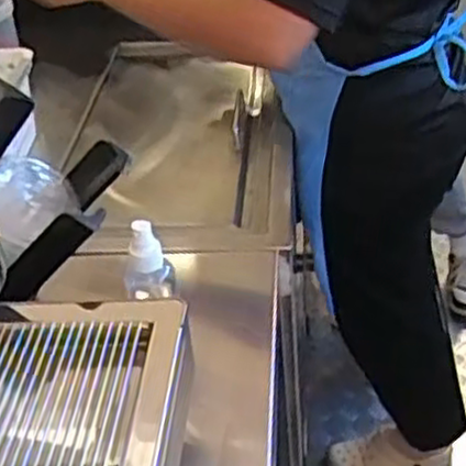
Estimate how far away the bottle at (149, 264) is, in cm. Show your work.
Endpoints: (147, 220), (147, 299)
Actual size ~ 6.6 cm
Apparent size = 299 - 220 = 79 px
Focal length ~ 790 px
Distance from the camera = focal length * actual size / apparent size = 790 * 6.6 / 79 = 66.0 cm
